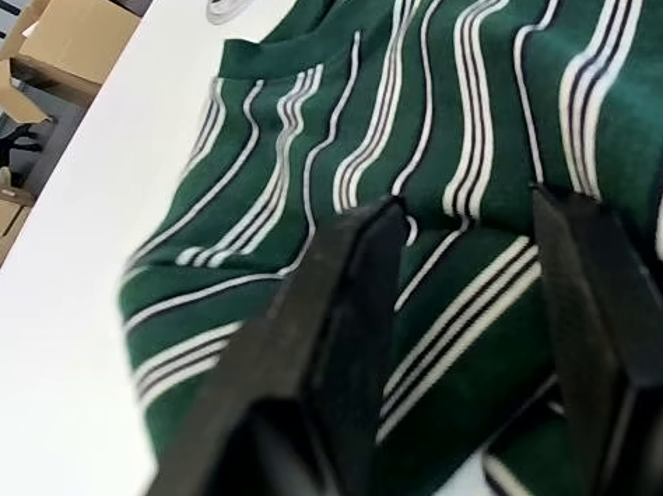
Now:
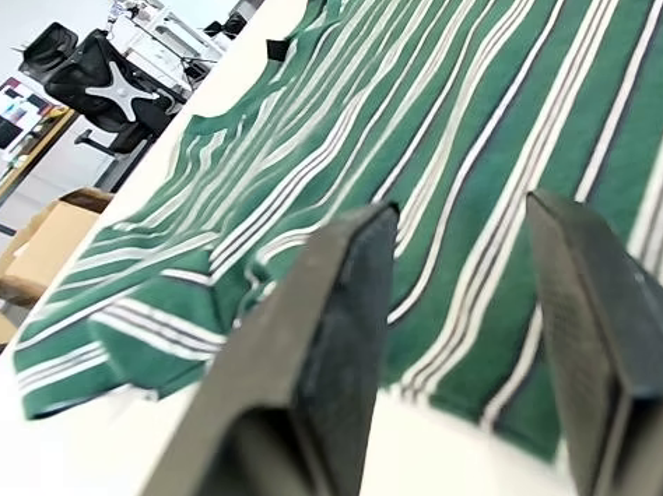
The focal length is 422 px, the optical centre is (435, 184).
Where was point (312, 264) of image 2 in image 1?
on the gripper
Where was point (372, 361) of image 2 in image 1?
on the gripper
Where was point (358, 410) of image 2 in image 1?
on the gripper
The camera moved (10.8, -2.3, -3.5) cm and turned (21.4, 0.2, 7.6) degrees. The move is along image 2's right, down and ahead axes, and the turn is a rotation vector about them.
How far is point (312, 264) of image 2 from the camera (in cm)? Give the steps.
Match in image 1: it moves with the camera, so can't triangulate
Depth ≈ 6.8 cm
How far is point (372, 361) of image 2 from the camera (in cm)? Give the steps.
Match in image 1: it moves with the camera, so can't triangulate
Depth ≈ 7.4 cm
